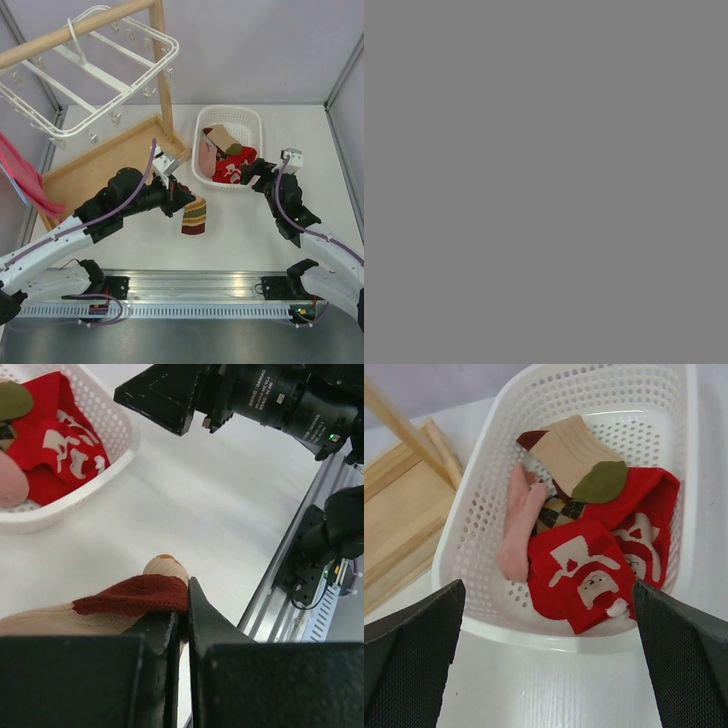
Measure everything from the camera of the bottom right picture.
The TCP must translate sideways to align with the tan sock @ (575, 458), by 3.4 centimeters right.
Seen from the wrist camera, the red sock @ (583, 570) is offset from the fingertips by 3.3 centimeters right.
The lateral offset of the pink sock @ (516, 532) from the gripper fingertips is 3.6 centimeters left.
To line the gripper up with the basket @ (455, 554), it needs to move 9.9 centimeters left.
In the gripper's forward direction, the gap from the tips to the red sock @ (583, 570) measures 8.3 centimeters.
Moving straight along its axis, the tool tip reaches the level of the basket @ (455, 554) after 11.7 centimeters.
